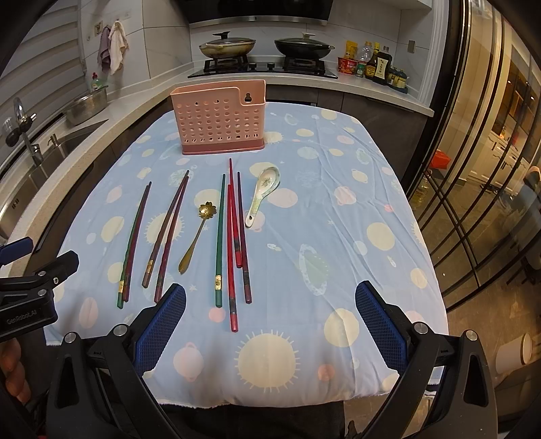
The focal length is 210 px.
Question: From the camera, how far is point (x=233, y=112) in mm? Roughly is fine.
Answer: About 355 millimeters from the camera.

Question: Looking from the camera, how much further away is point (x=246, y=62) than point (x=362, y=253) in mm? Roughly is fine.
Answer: It's 705 millimeters deeper.

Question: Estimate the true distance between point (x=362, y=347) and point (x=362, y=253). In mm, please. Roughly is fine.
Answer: Straight line: 132 millimeters.

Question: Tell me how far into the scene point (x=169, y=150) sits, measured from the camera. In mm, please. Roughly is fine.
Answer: Its depth is about 430 millimeters.

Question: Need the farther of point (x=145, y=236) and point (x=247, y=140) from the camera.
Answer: Point (x=247, y=140), I'd say.

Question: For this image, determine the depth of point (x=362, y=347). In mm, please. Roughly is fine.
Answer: I'd estimate 195 millimeters.

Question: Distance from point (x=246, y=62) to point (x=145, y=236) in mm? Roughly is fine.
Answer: Roughly 1238 millimeters in a straight line.

